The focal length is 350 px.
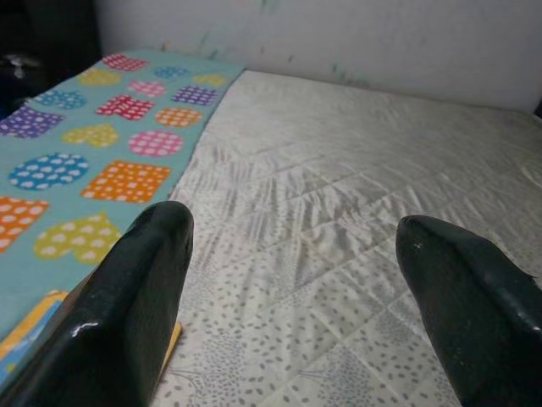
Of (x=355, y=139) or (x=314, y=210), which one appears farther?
(x=355, y=139)

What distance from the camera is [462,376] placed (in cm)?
7.1

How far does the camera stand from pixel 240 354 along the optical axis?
42.3 cm

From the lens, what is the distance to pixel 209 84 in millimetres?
1155

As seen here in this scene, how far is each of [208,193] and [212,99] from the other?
486 millimetres

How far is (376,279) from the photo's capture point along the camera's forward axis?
0.550 meters

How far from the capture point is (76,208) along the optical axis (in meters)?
0.598

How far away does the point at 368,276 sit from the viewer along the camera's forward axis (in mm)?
553

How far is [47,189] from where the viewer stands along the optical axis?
0.629m

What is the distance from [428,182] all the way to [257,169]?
1.370 feet

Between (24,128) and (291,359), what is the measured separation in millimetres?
791

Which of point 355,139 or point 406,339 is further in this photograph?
point 355,139

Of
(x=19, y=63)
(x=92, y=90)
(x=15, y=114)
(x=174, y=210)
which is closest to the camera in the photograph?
(x=174, y=210)

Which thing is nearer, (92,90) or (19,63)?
(92,90)

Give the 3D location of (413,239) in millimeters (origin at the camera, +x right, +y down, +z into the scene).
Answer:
(37, 9, 92)

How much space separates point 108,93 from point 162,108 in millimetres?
173

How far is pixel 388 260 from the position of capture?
0.588 m

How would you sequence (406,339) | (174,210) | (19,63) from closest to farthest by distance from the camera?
(174,210) → (406,339) → (19,63)

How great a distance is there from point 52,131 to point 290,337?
0.732 meters

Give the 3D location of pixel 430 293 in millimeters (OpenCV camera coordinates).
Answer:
(38, 21, 83)

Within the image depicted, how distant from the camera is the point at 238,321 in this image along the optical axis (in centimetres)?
46.0

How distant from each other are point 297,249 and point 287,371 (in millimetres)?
213

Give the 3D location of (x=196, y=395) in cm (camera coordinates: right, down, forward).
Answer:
(-8.6, 21.0, 37.9)
